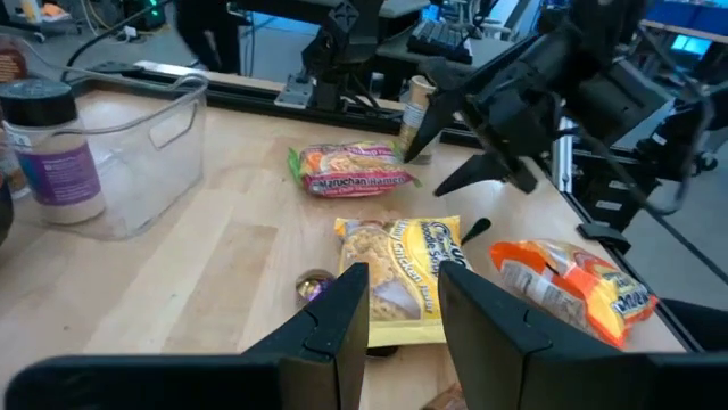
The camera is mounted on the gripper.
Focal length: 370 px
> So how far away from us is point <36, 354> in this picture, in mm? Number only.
227
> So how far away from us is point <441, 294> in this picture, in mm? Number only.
104
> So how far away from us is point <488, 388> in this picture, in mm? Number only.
74
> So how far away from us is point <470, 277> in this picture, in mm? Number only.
93
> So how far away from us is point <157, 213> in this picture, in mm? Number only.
351
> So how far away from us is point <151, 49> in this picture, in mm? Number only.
3468
